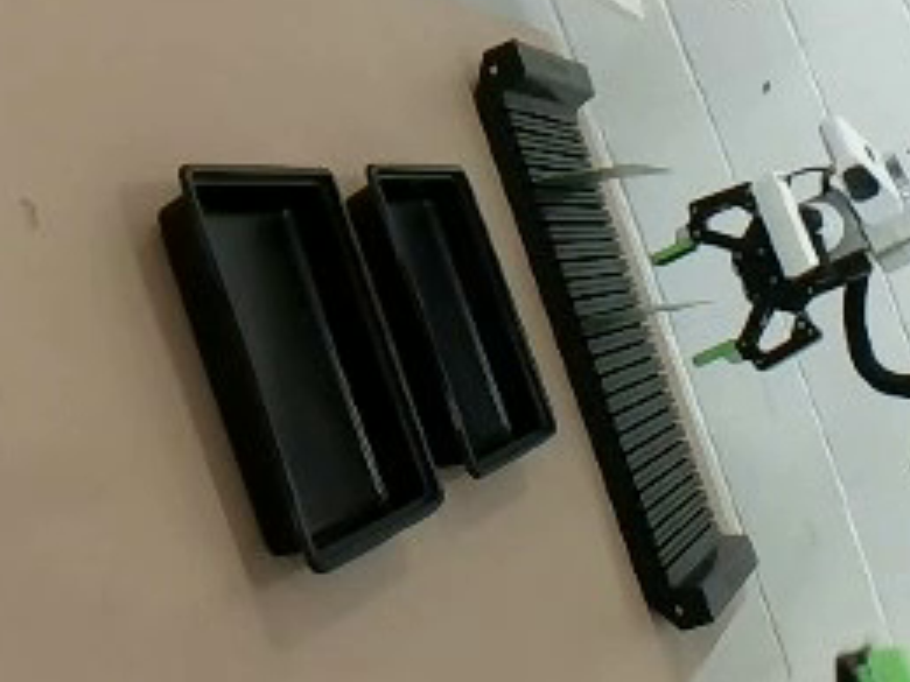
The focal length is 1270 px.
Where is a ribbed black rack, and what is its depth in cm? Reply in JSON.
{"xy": [530, 92], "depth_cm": 102.0}
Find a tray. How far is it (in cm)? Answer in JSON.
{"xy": [299, 361], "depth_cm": 63.0}
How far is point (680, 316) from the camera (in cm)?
219.4
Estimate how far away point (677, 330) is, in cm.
219.1
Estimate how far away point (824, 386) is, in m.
2.119
